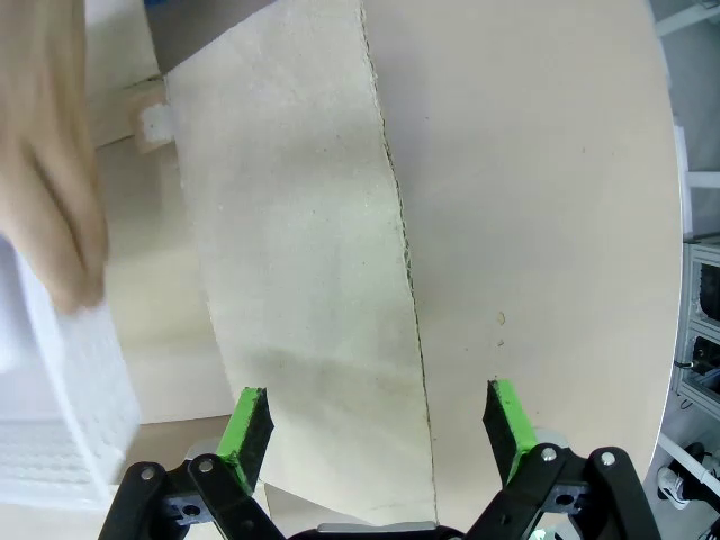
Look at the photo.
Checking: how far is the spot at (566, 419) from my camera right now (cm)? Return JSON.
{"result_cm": 34.7}
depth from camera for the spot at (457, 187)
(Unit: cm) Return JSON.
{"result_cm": 29.9}
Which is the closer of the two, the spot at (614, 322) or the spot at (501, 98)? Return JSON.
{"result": "spot at (501, 98)"}
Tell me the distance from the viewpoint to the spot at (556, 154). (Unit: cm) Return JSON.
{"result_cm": 29.7}
